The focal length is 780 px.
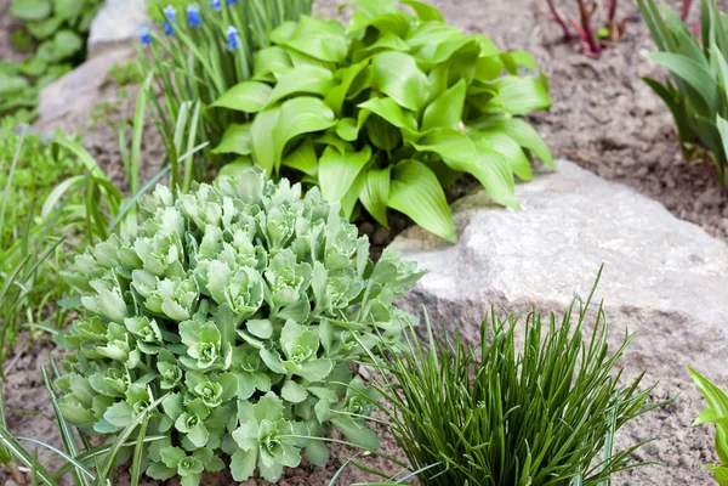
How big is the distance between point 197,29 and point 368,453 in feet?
6.29

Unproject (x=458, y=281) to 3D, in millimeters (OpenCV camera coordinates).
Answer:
(297, 121, 2449)

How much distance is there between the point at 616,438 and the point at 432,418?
666 mm

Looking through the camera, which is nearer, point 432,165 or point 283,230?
point 283,230

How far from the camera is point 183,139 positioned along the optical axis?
10.3 feet

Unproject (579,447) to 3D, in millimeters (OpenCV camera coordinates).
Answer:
(489, 465, 1763)

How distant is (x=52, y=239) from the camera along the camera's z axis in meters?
2.83

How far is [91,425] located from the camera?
1.98 metres

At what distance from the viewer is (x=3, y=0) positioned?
5723 millimetres

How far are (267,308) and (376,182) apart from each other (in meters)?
0.87

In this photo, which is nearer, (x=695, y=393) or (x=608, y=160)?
(x=695, y=393)

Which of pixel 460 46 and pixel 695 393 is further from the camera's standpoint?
pixel 460 46

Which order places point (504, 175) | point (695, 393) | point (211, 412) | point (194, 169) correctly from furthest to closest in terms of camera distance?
1. point (194, 169)
2. point (504, 175)
3. point (695, 393)
4. point (211, 412)

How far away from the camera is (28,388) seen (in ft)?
8.91

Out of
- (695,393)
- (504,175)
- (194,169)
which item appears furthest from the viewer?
(194,169)

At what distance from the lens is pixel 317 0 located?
14.1 ft

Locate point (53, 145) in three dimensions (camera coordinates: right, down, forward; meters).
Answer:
(-1.29, -0.41, 3.23)

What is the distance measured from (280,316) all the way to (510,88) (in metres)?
1.64

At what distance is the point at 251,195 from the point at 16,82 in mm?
3241

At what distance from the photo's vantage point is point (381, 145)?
2.87 metres

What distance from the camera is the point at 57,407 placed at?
6.64 ft

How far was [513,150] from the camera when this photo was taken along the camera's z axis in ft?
9.48

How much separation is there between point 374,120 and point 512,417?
1348 mm
